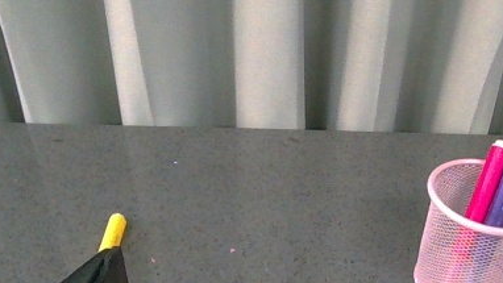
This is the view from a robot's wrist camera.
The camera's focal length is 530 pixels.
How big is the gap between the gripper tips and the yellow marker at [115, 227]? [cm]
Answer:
40.8
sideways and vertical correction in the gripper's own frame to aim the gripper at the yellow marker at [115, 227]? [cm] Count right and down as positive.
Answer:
-16.0, 22.4
